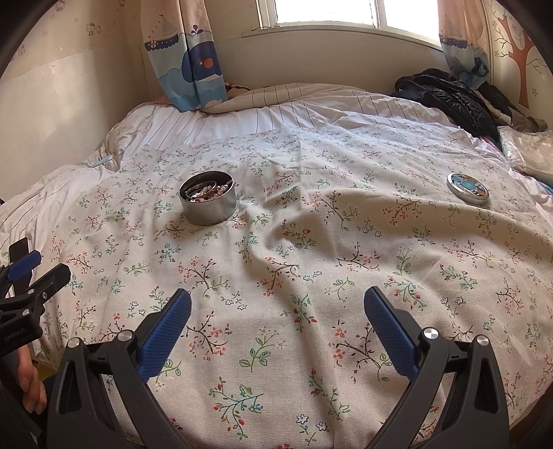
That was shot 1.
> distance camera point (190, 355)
16.5 cm
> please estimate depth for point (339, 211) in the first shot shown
28.2 cm
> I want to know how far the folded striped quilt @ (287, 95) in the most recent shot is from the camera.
81.1 cm
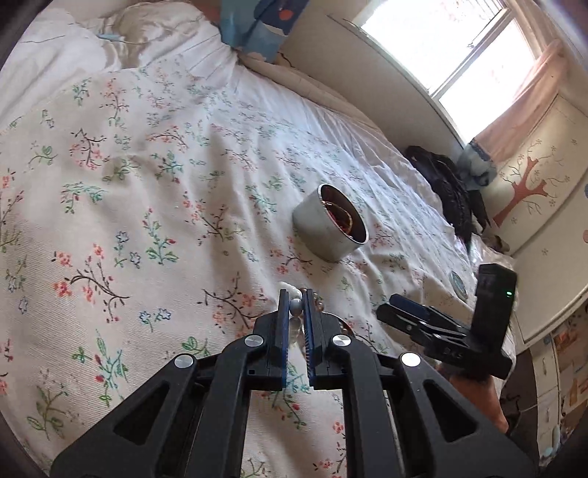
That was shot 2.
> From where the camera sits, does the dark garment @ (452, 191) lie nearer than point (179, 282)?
no
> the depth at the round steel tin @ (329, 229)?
26.2 cm
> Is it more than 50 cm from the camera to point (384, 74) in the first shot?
yes
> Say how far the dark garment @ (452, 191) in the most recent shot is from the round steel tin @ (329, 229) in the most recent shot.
104.0 cm
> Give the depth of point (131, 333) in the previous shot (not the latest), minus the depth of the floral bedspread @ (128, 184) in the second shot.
-9.0 cm
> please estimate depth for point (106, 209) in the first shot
40.4 cm
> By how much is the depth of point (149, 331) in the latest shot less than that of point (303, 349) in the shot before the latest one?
4.6 cm
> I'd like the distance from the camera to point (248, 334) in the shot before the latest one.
18.1 cm
